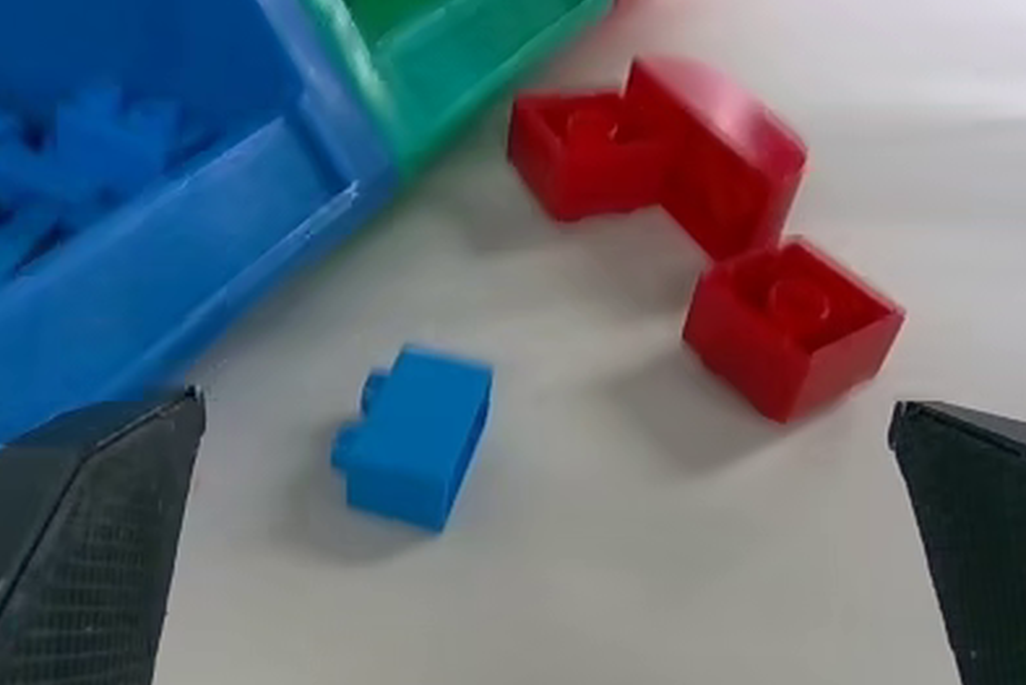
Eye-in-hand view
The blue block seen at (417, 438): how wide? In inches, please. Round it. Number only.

1

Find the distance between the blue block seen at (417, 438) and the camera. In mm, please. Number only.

185

